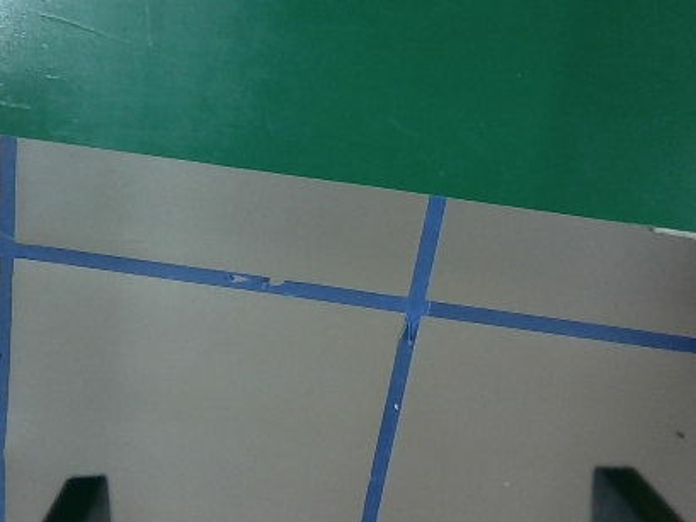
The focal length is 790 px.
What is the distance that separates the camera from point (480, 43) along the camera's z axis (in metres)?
0.350

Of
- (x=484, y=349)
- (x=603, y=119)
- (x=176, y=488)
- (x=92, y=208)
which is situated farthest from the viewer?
(x=176, y=488)

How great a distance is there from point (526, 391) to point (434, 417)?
0.189ft

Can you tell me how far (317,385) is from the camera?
0.493 metres

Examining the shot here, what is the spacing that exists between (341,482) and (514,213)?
20.6cm

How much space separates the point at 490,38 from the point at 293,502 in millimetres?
325

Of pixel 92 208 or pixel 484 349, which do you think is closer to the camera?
pixel 92 208

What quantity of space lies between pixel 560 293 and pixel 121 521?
12.57 inches

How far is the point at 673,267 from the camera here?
46.8 centimetres

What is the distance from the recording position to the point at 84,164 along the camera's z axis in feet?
1.431

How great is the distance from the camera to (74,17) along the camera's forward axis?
0.341 m

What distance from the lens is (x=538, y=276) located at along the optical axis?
468 millimetres

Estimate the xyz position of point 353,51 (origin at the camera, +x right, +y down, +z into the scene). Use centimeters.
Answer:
(0.2, -9.4, 35.0)

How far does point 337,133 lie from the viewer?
362 mm

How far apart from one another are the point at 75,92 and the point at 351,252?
0.181 m

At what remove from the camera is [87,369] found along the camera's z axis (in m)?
0.486

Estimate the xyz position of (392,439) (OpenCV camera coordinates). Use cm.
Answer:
(2.7, 11.1, 50.8)

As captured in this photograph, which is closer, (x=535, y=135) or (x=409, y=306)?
(x=535, y=135)

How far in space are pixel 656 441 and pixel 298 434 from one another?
8.67 inches

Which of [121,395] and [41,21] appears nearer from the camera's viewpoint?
[41,21]

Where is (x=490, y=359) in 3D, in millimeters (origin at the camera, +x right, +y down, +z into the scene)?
(85, 59, 488)

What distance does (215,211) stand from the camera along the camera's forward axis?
17.66 inches

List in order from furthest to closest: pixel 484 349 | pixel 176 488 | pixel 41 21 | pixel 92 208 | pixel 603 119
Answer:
pixel 176 488, pixel 484 349, pixel 92 208, pixel 603 119, pixel 41 21
